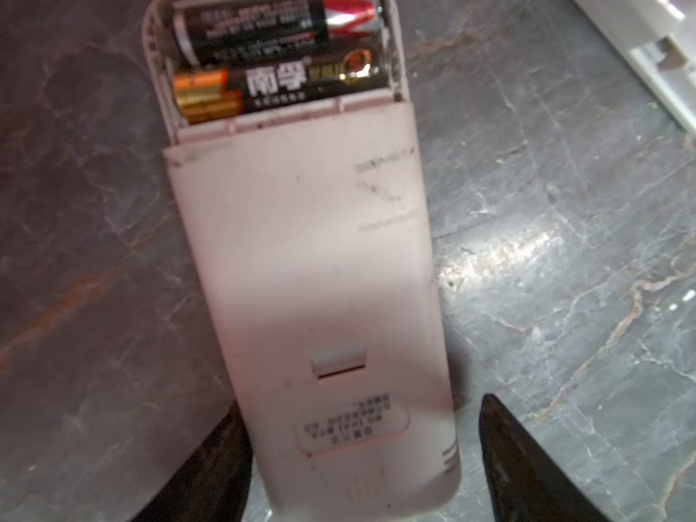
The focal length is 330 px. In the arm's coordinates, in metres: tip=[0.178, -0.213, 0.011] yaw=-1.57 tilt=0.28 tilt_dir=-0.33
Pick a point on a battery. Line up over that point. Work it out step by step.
Battery: at (247, 31)
Spot straight below the gripper: (365, 418)
Gap right in the image ≈ -0.025 m
Gap up in the image ≈ 0.091 m
Image right, in the arm's axes = (cos(yaw), sin(yaw)) = (cos(-1.57), sin(-1.57)) = (0.001, -1.000)
Image up, in the arm's axes = (-sin(yaw), cos(yaw)) = (1.000, 0.001)
Move = gap right × image right + gap up × image up = -0.025 × (0.001, -1.000) + 0.091 × (1.000, 0.001) = (0.091, 0.025) m
Target = tip + move = (0.178, -0.213) + (0.091, 0.025) = (0.269, -0.188) m
Length of the move = √(0.091² + 0.025²) = 0.094 m
Lined up before moving (within 0.02 m)? 0.094 ≥ 0.02, so no
